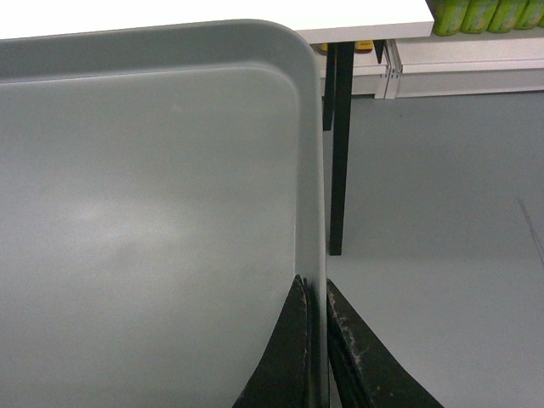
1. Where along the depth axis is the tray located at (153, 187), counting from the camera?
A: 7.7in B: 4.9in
B
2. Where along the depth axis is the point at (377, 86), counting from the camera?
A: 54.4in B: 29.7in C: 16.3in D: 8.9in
A
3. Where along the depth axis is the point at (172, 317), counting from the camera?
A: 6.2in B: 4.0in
B
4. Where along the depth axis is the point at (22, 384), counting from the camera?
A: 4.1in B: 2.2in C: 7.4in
A
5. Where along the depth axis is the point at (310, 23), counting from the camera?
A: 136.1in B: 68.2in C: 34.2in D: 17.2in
D
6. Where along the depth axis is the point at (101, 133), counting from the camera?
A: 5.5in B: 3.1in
A
